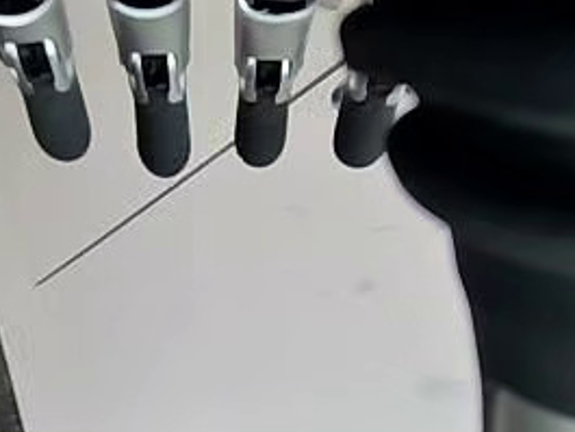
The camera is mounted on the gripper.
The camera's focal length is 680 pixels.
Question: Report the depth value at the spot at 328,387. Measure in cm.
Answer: Somewhere near 38.6cm.

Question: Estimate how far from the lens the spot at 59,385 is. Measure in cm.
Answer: I'd say 59.3cm.

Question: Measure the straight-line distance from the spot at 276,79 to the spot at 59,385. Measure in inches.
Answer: The distance is about 20.2in.

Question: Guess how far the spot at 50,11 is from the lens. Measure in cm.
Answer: Maybe 13.6cm.

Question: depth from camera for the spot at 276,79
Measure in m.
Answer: Estimated at 0.162m.

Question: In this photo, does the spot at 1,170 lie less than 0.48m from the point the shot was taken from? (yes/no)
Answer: no

